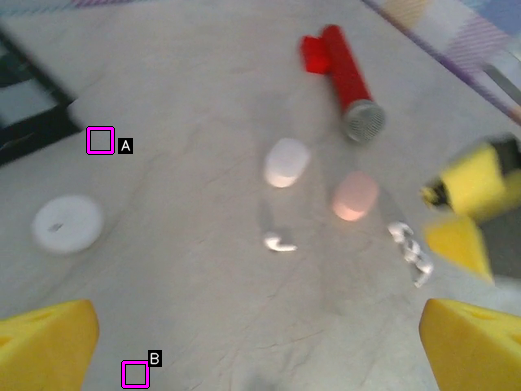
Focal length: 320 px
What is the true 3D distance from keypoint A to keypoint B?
0.219 meters
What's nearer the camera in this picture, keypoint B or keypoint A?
keypoint B
